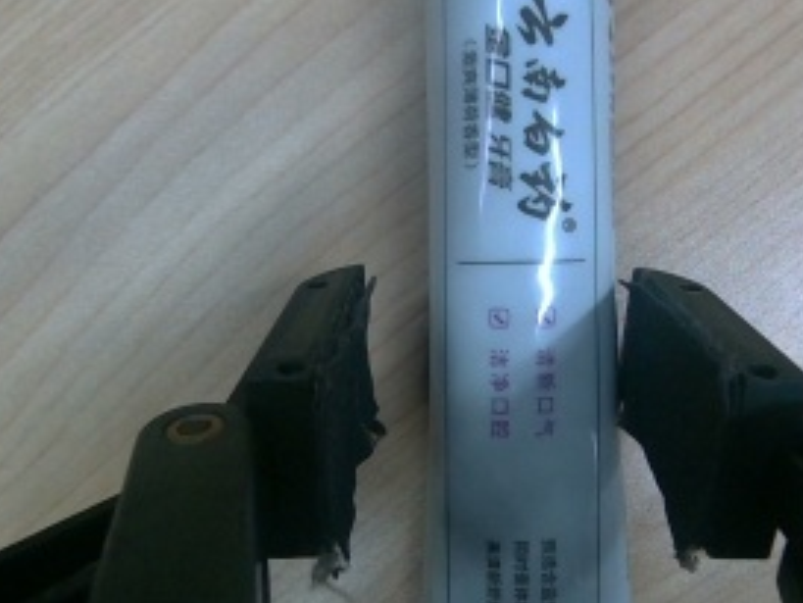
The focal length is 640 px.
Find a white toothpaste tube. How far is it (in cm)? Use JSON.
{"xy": [527, 572], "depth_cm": 9.5}
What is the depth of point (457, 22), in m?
0.09
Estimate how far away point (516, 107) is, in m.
0.09
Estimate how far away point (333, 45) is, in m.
0.12
